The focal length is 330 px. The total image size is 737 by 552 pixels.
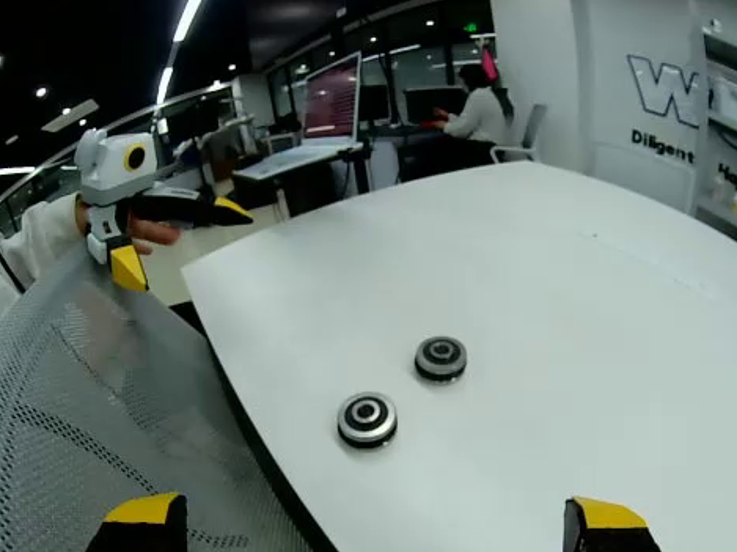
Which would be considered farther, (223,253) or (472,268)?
(223,253)

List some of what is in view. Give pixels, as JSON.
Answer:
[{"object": "mesh chair", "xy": [60, 456]}]

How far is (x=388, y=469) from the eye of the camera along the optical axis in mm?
193

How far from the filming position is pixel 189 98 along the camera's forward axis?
4188mm

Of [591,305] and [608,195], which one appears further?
[608,195]

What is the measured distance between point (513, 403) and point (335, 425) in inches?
5.48

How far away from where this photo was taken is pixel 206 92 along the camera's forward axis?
14.111 ft

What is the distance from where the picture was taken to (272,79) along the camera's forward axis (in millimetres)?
4872

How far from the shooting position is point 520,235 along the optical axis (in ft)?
1.633

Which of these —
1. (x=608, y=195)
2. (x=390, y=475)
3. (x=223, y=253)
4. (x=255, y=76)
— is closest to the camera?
(x=390, y=475)

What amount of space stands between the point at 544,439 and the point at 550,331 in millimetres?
131

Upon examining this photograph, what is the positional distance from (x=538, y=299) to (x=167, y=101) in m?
5.693

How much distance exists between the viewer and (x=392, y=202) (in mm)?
685

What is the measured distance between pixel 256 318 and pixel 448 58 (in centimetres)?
386.5

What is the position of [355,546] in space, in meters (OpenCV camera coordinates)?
(-0.009, 0.156, 0.146)

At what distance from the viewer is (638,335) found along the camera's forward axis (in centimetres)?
26.9

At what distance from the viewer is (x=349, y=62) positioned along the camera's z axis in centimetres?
69.2

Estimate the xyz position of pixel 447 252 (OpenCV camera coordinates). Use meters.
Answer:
(0.109, -0.035, 0.457)
